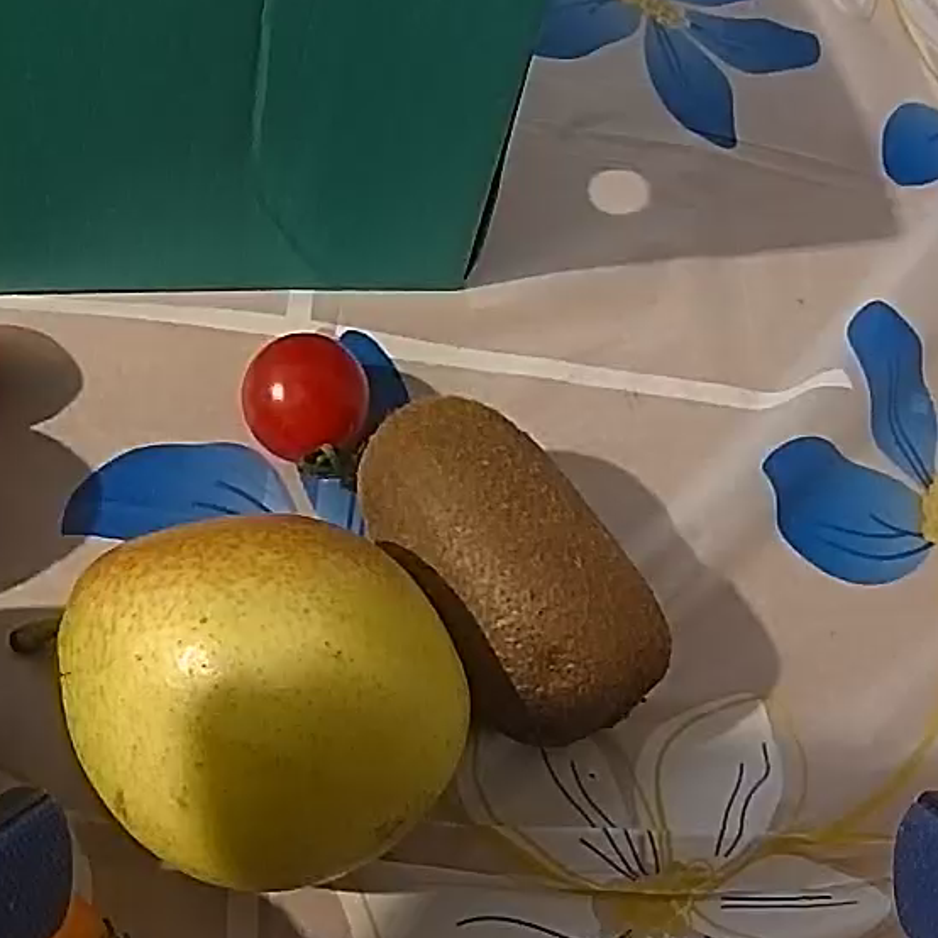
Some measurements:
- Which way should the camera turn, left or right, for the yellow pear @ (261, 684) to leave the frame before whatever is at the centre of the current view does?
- Right.
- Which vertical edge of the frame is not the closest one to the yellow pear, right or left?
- Right.
